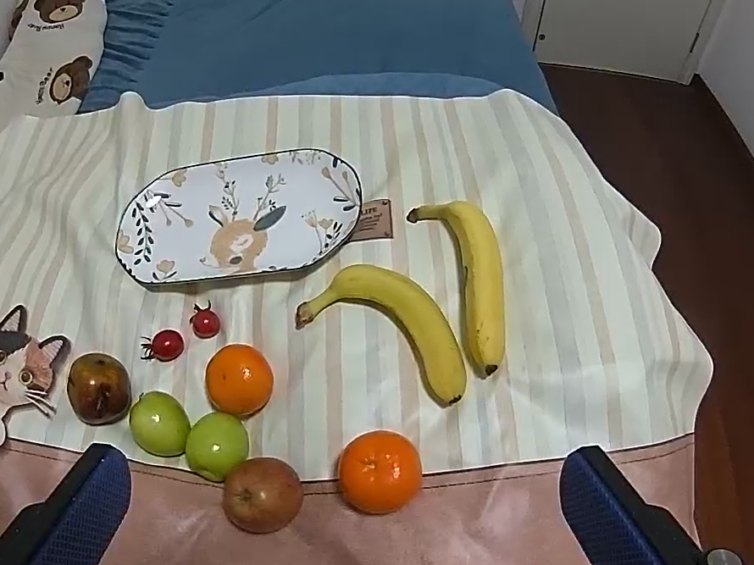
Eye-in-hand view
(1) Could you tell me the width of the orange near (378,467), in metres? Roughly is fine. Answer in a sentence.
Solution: A gripper closing on the orange near (378,467) needs an opening of about 0.07 m.
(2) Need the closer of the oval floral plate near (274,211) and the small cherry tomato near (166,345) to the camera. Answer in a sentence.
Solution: In the depth comparison of the oval floral plate near (274,211) and the small cherry tomato near (166,345), the closer one is the small cherry tomato.
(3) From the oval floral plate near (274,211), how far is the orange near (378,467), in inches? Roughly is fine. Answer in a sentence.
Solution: The vector from the oval floral plate near (274,211) to the orange near (378,467) has a length of 11 in.
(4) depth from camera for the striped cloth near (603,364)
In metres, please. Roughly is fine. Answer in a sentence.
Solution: Relative to the camera, the striped cloth near (603,364) sits at a depth of 0.44 m.
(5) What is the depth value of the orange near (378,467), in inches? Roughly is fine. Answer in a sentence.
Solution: The distance from the camera to the orange near (378,467) is 16 in.
